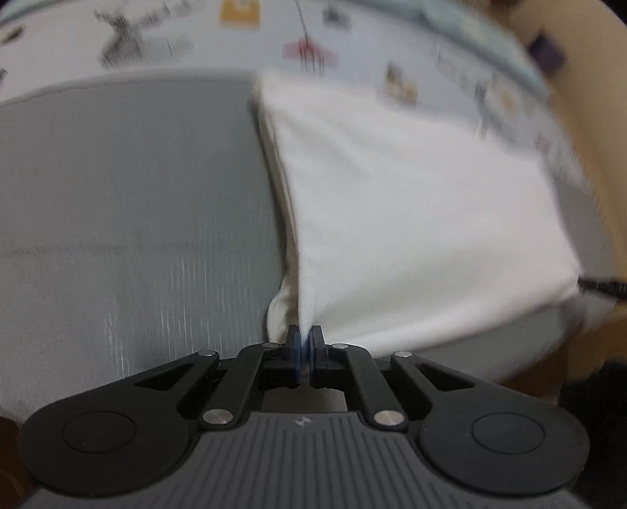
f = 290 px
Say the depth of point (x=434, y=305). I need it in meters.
0.189

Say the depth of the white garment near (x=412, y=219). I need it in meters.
0.201

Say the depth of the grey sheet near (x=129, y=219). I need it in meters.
0.188

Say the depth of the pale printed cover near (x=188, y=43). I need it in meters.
0.257

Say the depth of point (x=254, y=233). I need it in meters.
0.216

